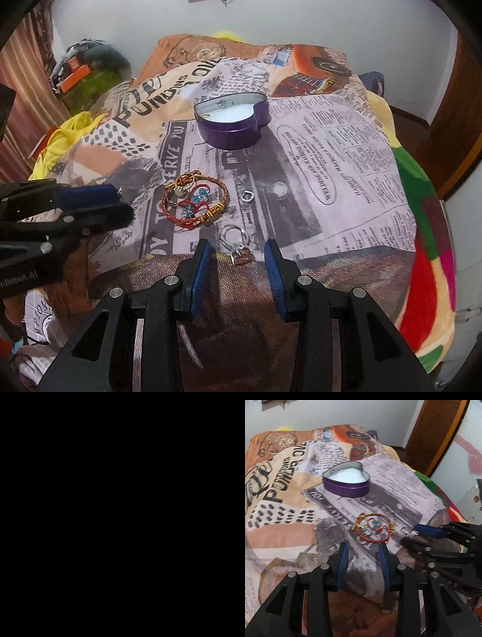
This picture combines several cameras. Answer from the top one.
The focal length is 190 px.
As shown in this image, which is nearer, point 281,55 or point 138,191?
point 138,191

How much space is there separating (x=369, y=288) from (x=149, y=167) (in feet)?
0.73

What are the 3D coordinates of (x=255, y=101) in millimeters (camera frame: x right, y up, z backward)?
(28, 136, -231)

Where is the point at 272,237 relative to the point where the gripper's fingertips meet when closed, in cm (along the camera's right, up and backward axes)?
(2.6, 0.9, -0.2)

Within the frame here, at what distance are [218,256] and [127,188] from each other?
0.11m

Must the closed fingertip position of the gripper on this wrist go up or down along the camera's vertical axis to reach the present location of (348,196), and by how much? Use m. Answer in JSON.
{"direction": "up", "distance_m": 0.040}

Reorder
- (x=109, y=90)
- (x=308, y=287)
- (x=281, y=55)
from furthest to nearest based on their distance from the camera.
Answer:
1. (x=109, y=90)
2. (x=281, y=55)
3. (x=308, y=287)

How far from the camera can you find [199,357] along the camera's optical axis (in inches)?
3.09

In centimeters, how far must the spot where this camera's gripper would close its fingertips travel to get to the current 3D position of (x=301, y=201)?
6.6

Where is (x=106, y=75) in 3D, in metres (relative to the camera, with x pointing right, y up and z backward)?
(-1.130, 1.090, -1.051)

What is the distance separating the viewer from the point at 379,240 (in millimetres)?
113

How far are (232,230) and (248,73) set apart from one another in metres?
0.32

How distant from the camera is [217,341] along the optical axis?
0.09 meters

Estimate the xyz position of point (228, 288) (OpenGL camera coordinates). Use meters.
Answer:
(-0.004, -0.057, -0.109)

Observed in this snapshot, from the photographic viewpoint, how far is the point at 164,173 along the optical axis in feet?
0.61

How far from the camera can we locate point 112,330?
0.04 metres

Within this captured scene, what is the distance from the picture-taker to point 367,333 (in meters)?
0.04

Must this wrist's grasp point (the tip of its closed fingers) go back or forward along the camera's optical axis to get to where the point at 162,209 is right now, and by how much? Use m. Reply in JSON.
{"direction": "forward", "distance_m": 0.028}

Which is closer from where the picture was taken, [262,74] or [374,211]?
[374,211]

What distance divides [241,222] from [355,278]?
97 millimetres

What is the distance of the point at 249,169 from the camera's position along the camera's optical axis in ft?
0.58

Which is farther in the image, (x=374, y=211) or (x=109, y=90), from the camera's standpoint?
(x=109, y=90)

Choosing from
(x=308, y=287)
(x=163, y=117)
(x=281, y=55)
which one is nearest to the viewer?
(x=308, y=287)

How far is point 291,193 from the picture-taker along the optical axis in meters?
0.15

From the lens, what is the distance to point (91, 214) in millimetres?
90

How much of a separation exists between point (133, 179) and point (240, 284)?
0.14 meters

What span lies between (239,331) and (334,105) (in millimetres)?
316
